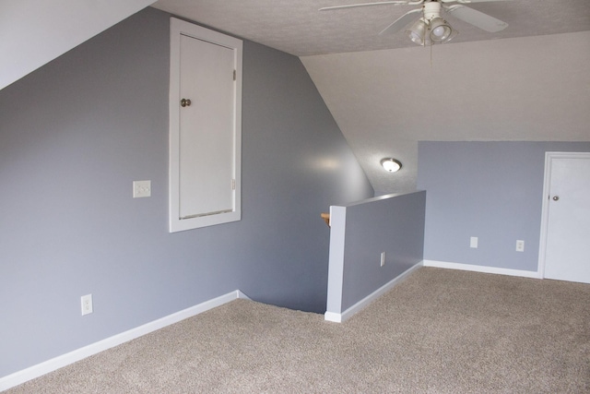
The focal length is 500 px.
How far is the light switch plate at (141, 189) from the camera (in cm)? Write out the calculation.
Endpoints: (132, 189), (151, 189)
Actual span ≈ 12.0 cm
Apparent span = 151 - 132 = 19 px
Distance = focal length * actual span / apparent span = 500 * 12.0 / 19 = 315.8 cm
